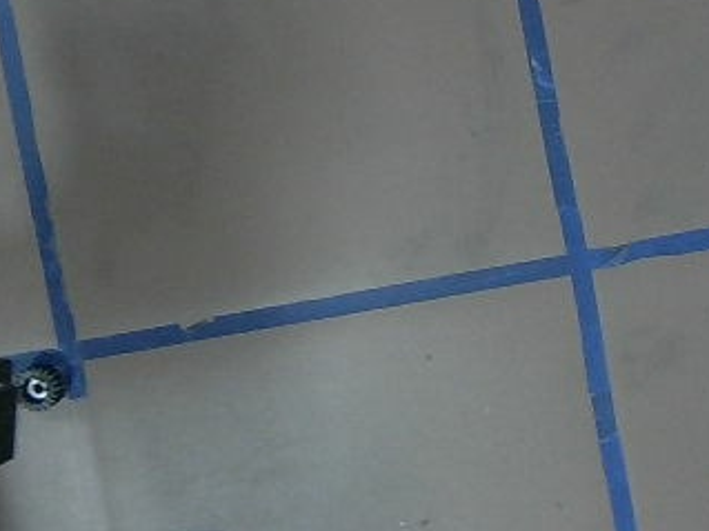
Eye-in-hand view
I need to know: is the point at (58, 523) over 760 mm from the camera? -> No.
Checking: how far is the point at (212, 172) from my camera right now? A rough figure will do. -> About 493 mm.
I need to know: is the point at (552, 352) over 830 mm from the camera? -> No.
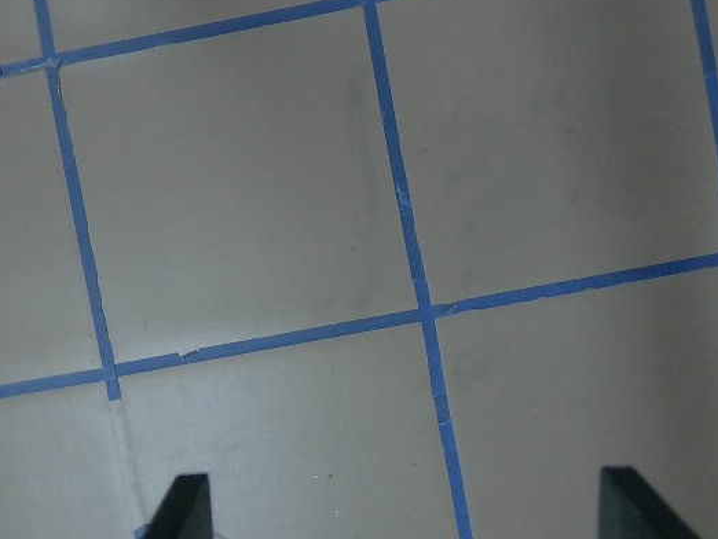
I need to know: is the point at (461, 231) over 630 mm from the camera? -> No.
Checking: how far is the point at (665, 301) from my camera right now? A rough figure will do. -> About 481 mm.
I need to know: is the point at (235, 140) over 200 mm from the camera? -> Yes.
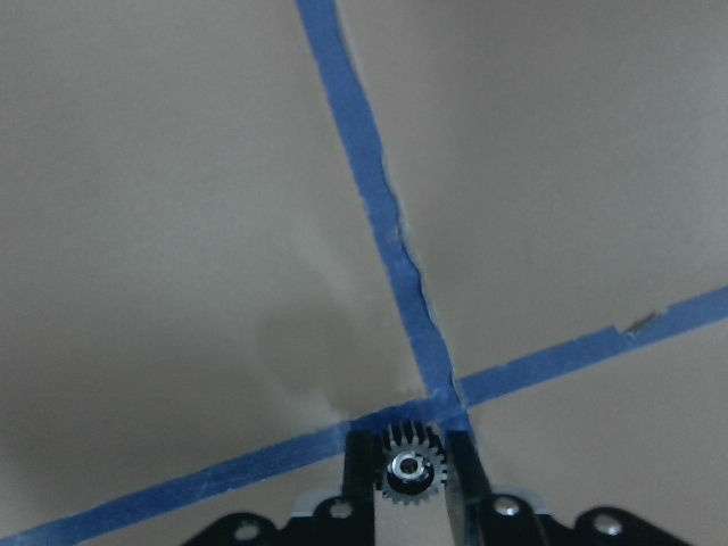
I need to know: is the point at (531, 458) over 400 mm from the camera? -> No.
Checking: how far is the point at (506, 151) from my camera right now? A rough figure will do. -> About 144 mm.
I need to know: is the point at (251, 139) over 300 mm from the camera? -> No.
